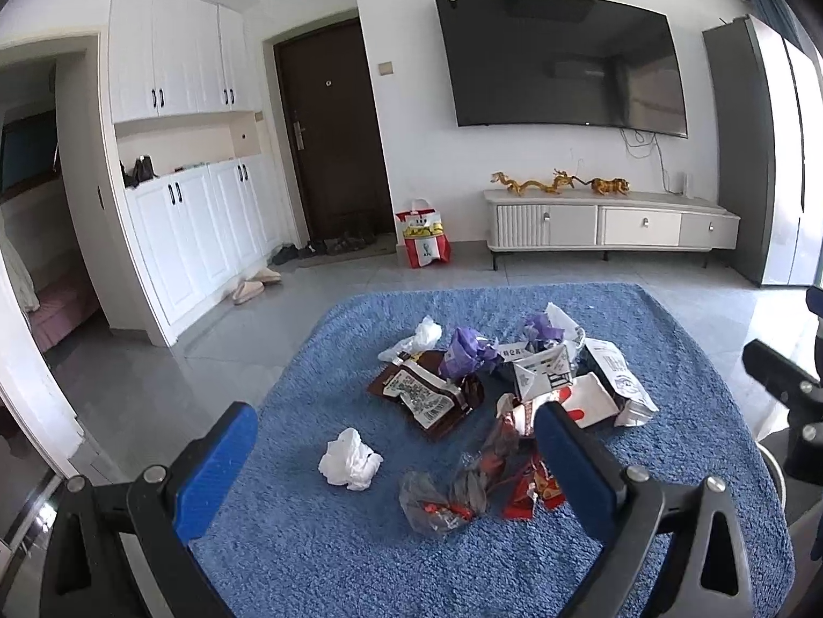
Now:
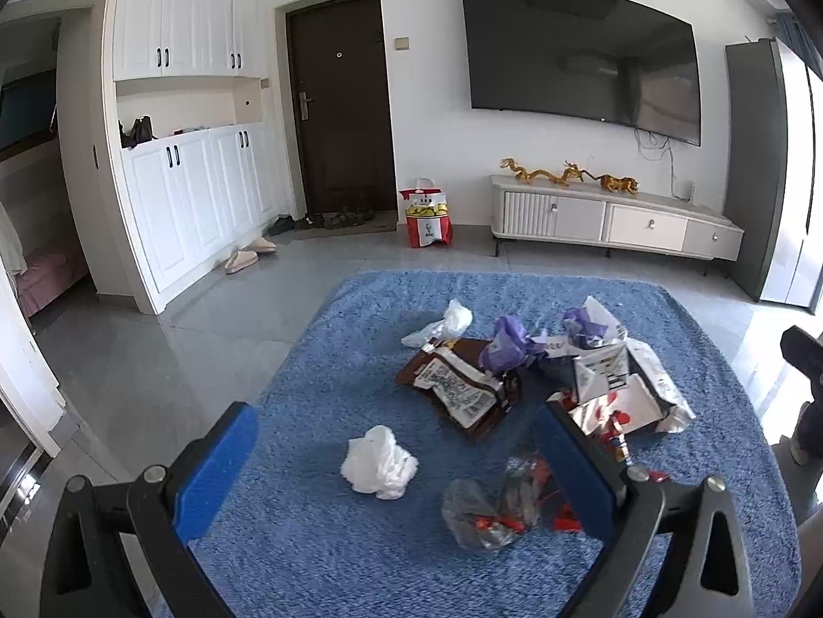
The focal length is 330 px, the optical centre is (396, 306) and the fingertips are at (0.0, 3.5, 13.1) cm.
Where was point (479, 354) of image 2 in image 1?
[439, 363]
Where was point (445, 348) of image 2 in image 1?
[412, 360]
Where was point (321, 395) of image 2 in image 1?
[307, 407]
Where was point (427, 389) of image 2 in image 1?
[395, 396]
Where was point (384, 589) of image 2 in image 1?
[349, 565]
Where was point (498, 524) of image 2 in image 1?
[446, 509]
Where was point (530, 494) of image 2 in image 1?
[477, 484]
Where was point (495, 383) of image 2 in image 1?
[454, 389]
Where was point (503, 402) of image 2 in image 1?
[463, 405]
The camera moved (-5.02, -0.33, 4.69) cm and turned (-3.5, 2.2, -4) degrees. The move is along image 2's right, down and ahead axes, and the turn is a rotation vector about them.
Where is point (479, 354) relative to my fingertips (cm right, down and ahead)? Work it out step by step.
In image 1: (439, 363)
Lens distortion: small
Corrected for the turn = (439, 363) rotated by (3.5, -2.2, 4) degrees = (423, 345)
Shift in x = 423 - 479 = -56 px
Pixels from centre = 423 - 396 = 27 px
Depth = (focal length × move right - pixels from centre × move ahead) / shift = (330 × (-5.02) - 27 × 4.69) / (-56) = (-1656.6 - 126.63) / (-56) = -1783.23 / (-56) = 31.8 cm
Right of the camera ≈ 8.2 cm
Down from the camera ≈ 4.8 cm
From the fingertips = (right, down, depth) - fingertips = (8.2, 4.8, 31.8) - (0.0, 3.5, 13.1) = (8.2, 1.3, 18.7) cm
If I closed now, would that point be between the fingertips? no
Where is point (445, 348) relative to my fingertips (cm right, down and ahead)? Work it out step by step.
In image 1: (412, 360)
Lens distortion: small
Corrected for the turn = (412, 360) rotated by (3.5, -2.2, 4) degrees = (396, 340)
Shift in x = 396 - 445 = -49 px
Pixels from centre = 396 - 396 = 0 px
Depth = (focal length × move right - pixels from centre × move ahead) / shift = (330 × (-5.02) - 0 × 4.69) / (-49) = (-1656.6 - 0) / (-49) = -1656.6 / (-49) = 33.8 cm
Right of the camera ≈ 5.2 cm
Down from the camera ≈ 4.3 cm
From the fingertips = (right, down, depth) - fingertips = (5.2, 4.3, 33.8) - (0.0, 3.5, 13.1) = (5.2, 0.8, 20.7) cm
If I closed now, would that point be between the fingertips? no
